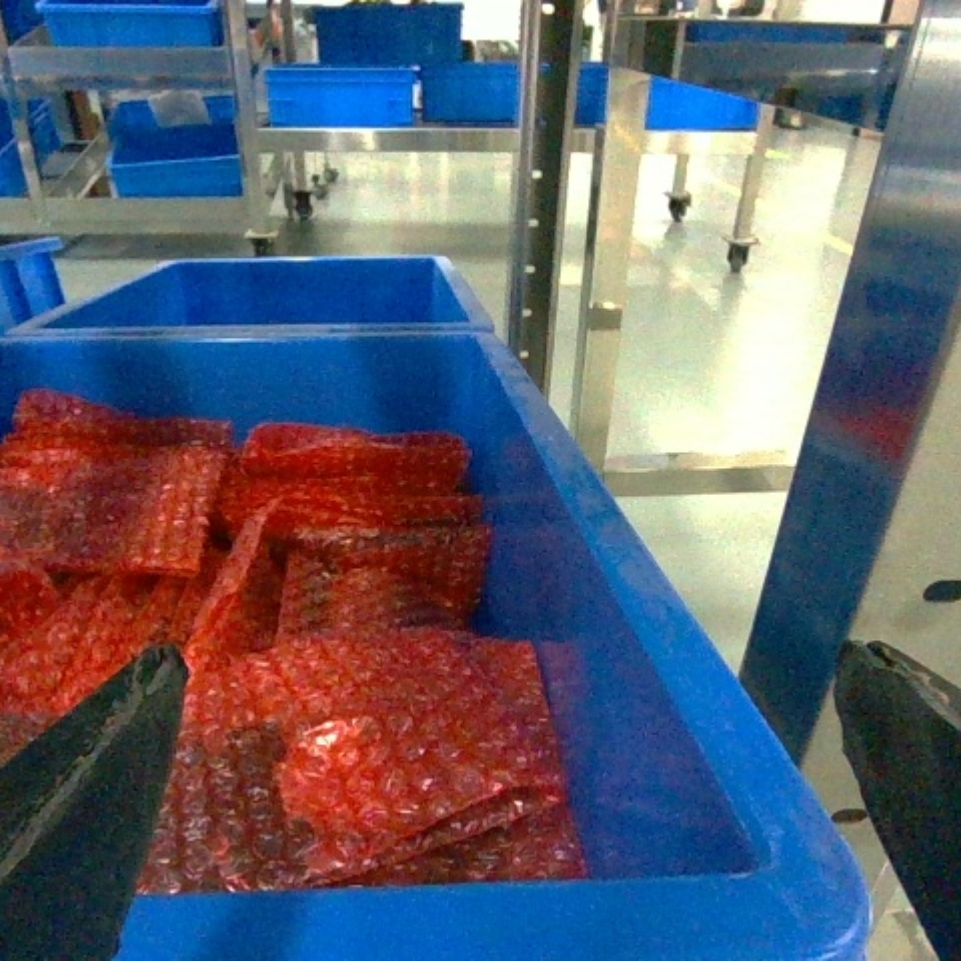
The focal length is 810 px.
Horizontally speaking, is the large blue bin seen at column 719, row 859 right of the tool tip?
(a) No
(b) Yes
b
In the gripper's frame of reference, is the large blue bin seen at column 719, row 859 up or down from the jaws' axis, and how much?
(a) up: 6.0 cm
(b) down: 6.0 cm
b
